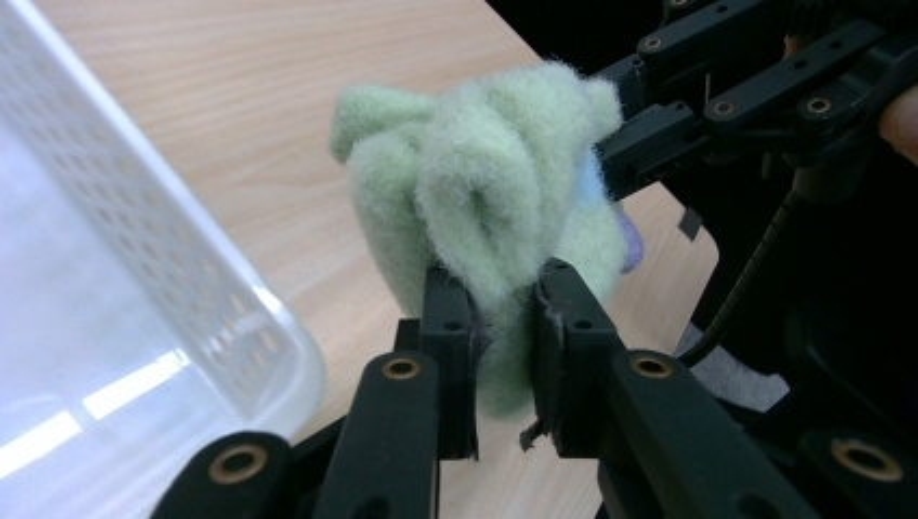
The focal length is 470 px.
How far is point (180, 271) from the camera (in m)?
0.164
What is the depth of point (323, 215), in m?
0.265
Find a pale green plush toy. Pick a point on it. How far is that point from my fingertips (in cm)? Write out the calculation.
Where the fingertips would meet: pixel (501, 286), depth ≈ 11.2 cm
Pale green plush toy: pixel (479, 195), depth ≈ 8.6 cm
Ahead = object depth − fingertip depth = 8.6 − 11.2 = -2.6 cm
Right of the fingertips ≈ -0.7 cm
Down from the fingertips ≈ -1.8 cm
Straight-line distance = √(ahead² + right² + down²) = √((-2.6)² + (-0.7)² + (-1.8)²) = 3.2 cm
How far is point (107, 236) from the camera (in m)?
0.195
